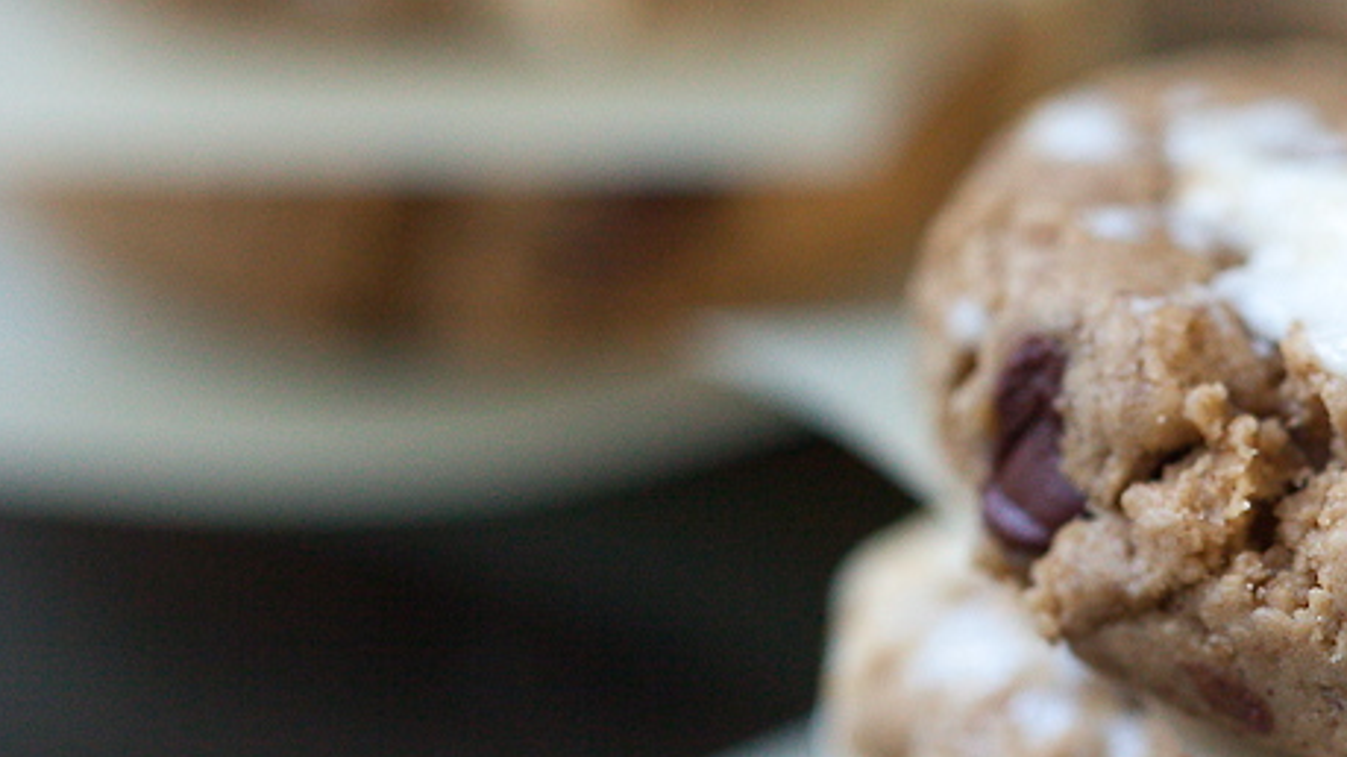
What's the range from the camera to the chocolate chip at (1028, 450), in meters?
The depth is 0.233 m.
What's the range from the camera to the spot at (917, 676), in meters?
The depth is 0.252 m.
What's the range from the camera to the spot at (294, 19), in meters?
The depth is 0.342 m.
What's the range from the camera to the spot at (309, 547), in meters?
The depth is 0.330 m.
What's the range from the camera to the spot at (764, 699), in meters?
The depth is 0.304 m.
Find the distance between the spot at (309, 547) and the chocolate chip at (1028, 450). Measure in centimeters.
Around 11.1 cm.
